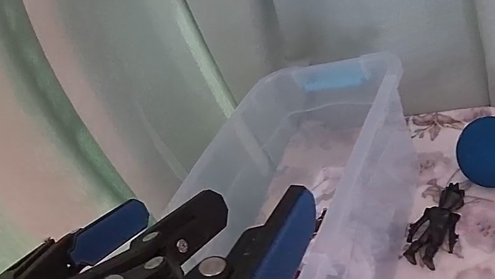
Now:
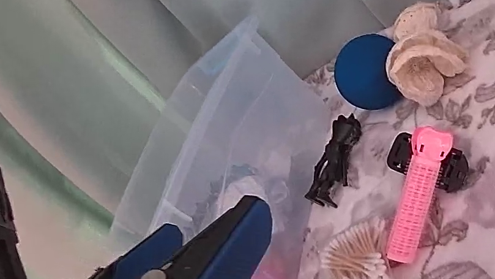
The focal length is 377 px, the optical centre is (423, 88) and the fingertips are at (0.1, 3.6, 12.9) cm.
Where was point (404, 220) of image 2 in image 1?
out of view
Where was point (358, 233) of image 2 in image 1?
out of view
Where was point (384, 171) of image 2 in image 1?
[494, 248]
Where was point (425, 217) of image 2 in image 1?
out of view
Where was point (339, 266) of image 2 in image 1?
out of view
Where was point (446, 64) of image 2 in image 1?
out of view
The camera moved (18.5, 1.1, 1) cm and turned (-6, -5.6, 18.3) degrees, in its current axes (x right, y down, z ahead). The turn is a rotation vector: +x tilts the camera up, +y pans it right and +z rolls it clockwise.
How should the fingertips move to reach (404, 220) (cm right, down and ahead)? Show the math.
Match in image 1: out of view, so can't triangulate
Depth by eye ~ 26.3 cm
Right of the camera ~ -1.4 cm
Down from the camera ~ 9.6 cm
Offset = (right, down, depth) - fingertips = (-1.4, 9.6, 26.3) - (0.1, 3.6, 12.9) = (-1.5, 6.0, 13.4) cm
Between the fingers? no
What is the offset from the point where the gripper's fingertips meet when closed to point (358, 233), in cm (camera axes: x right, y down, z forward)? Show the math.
Match in image 1: out of view, so can't triangulate
Depth by eye ~ 29.1 cm
Right of the camera ~ -5.4 cm
Down from the camera ~ 11.9 cm
Offset = (right, down, depth) - fingertips = (-5.4, 11.9, 29.1) - (0.1, 3.6, 12.9) = (-5.5, 8.3, 16.2) cm
Between the fingers? no
